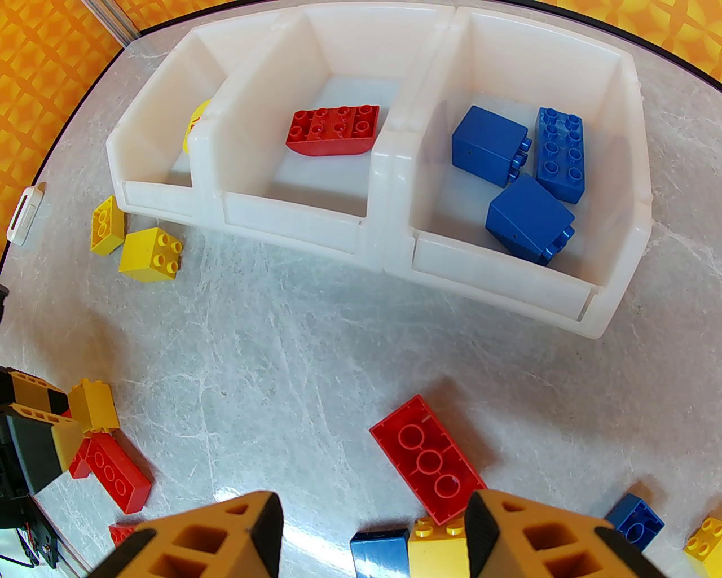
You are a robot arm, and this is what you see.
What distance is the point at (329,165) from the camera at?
About 253 mm
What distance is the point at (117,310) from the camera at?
About 275 mm
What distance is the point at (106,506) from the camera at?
About 236 mm
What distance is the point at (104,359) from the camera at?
About 267 mm
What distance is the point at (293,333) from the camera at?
About 232 mm
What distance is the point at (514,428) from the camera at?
About 191 mm
